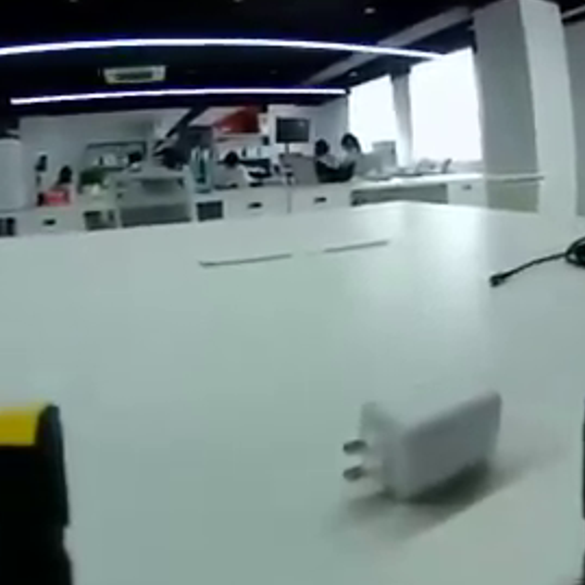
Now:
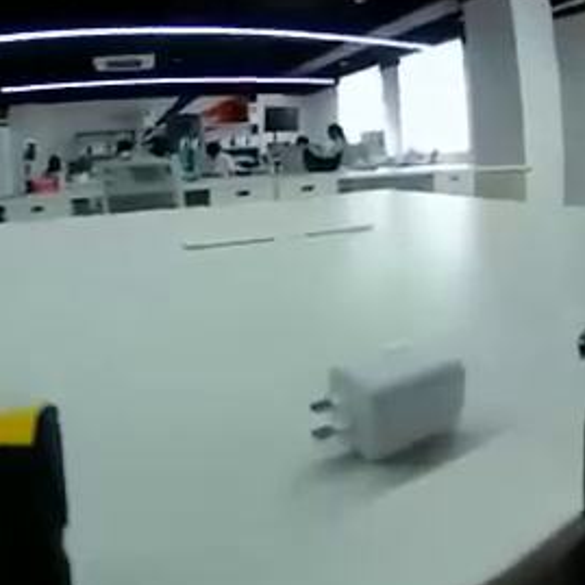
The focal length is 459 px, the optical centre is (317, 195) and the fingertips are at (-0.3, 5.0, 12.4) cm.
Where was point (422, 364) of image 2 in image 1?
[458, 398]
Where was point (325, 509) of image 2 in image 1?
[353, 553]
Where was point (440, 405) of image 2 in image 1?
[475, 440]
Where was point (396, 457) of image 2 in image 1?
[430, 496]
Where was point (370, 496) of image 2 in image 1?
[402, 538]
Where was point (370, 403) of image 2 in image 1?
[405, 442]
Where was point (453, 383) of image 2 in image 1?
[489, 417]
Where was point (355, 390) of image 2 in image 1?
[389, 428]
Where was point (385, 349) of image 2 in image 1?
[417, 383]
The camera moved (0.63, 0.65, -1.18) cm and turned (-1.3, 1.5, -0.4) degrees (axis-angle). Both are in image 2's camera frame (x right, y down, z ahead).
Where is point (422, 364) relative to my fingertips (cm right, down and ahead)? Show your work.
In image 1: (458, 398)
Lens distortion: too large to triangulate
Depth by eye ≈ 16.5 cm
Right of the camera ≈ 4.1 cm
Down from the camera ≈ 6.5 cm
Offset = (right, down, depth) - fingertips = (4.1, 6.5, 16.5) - (-0.3, 5.0, 12.4) = (4.4, 1.5, 4.1) cm
If I closed now, would that point be between the fingertips? no
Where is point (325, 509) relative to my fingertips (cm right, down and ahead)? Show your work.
In image 1: (353, 553)
Lens distortion: too large to triangulate
Depth by eye ≈ 13.0 cm
Right of the camera ≈ 0.3 cm
Down from the camera ≈ 10.8 cm
Offset = (right, down, depth) - fingertips = (0.3, 10.8, 13.0) - (-0.3, 5.0, 12.4) = (0.6, 5.8, 0.6) cm
If I closed now, would that point be between the fingertips? no
